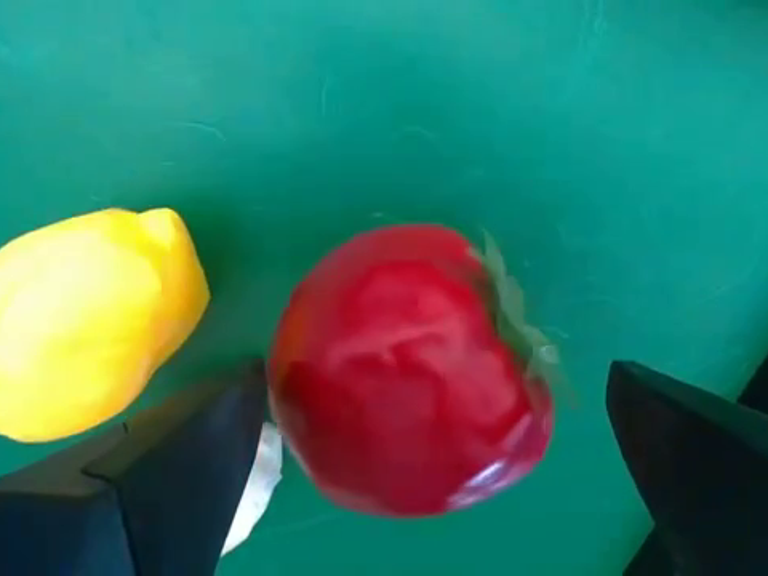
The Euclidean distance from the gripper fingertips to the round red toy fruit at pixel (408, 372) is 1.2cm.
